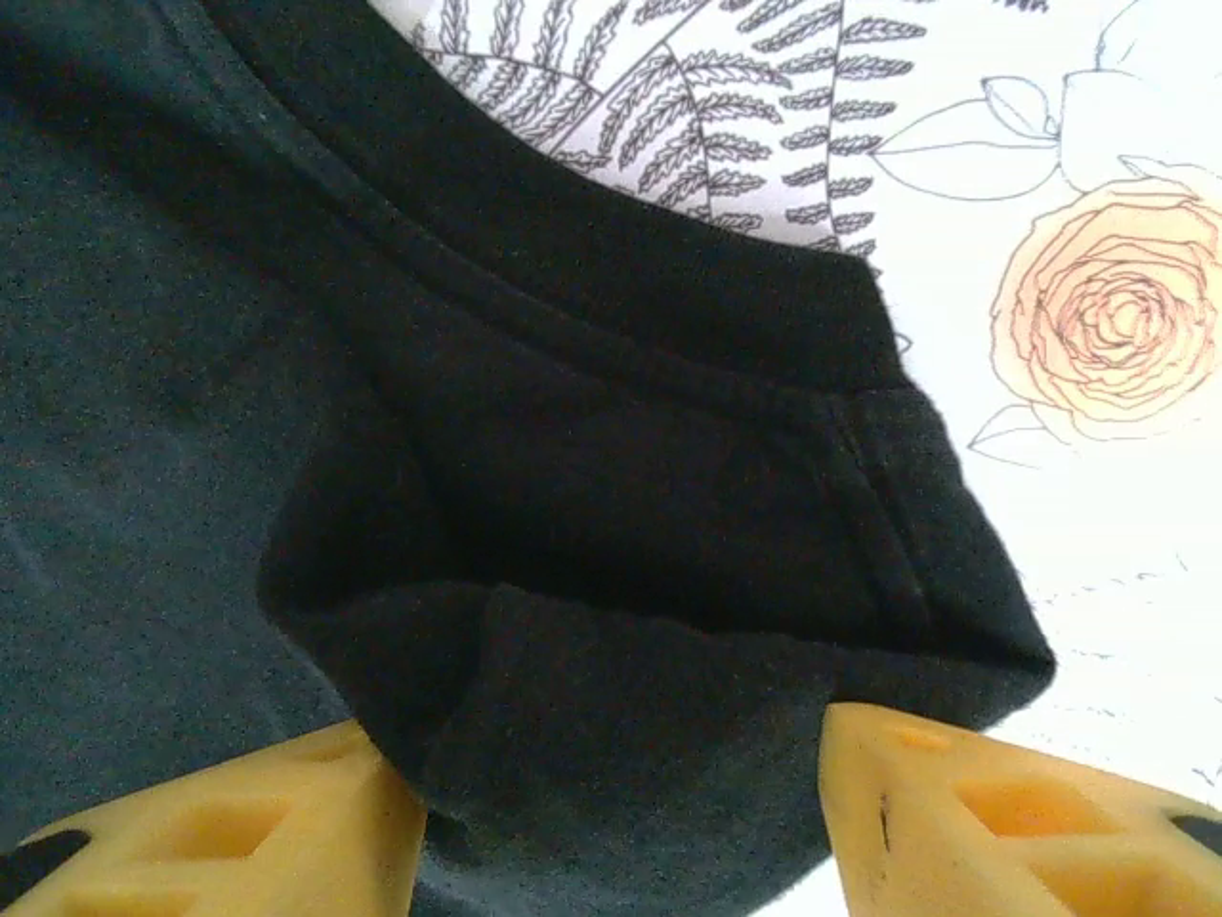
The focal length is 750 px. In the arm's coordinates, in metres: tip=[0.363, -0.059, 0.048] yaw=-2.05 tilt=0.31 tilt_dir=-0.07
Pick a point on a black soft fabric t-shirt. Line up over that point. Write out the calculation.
Black soft fabric t-shirt: at (631, 574)
Going straight down, the gripper lands at: (626, 742)
Offset right in the picture: about -0.002 m
Offset up in the picture: about 0.014 m
Picture right, in the arm's axes = (cos(yaw), sin(yaw)) = (cos(-2.05), sin(-2.05)) = (-0.461, -0.887)
Picture up, in the arm's axes = (-sin(yaw), cos(yaw)) = (0.887, -0.461)
Move = offset right * picture right + offset up * picture up = -0.002 * (-0.461, -0.887) + 0.014 * (0.887, -0.461) = (0.013, -0.005) m
New position = tip + move = (0.363, -0.059) + (0.013, -0.005) = (0.376, -0.064) m
Length of the move = sqrt(0.013^2 + (-0.005)^2) = 0.014 m
Lined up before moving (within 0.02 m)? 0.014 < 0.02, so yes
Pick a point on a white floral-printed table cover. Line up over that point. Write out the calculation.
White floral-printed table cover: at (1070, 153)
Going straight down, the gripper lands at: (626, 742)
Offset right in the picture: about 0.062 m
Offset up in the picture: about 0.074 m
Picture right, in the arm's axes = (cos(yaw), sin(yaw)) = (cos(-2.05), sin(-2.05)) = (-0.461, -0.887)
Picture up, in the arm's axes = (-sin(yaw), cos(yaw)) = (0.887, -0.461)
Move = offset right * picture right + offset up * picture up = 0.062 * (-0.461, -0.887) + 0.074 * (0.887, -0.461) = (0.037, -0.089) m
New position = tip + move = (0.363, -0.059) + (0.037, -0.089) = (0.400, -0.148) m
Length of the move = sqrt(0.037^2 + (-0.089)^2) = 0.096 m
Lined up before moving (within 0.02 m)? 0.096 >= 0.02, so no
